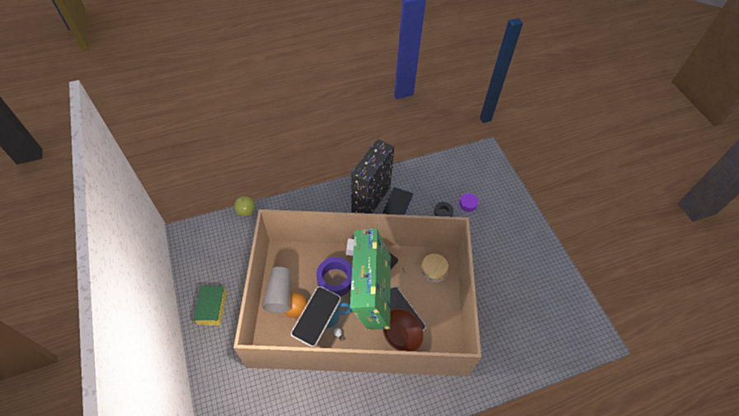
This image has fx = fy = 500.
Operator: If I'm looking through this camera, how far away is the phone at pixel (316,316)? No need to be exact.
Robot: Somewhere near 1.3m.
Operator: Which sits further from the lens, the box at pixel (371,280) or point (295,218)?
Robot: Farther: point (295,218)
Operator: Work out how far the sponge at pixel (210,305) is from the camera's viewpoint. No need to be exact.
Robot: It's roughly 1.4m from the lens.
Operator: Compute the depth of the bowl at pixel (403,331) in camera coordinates. No need to be exact.
Robot: It's about 1.4m away.
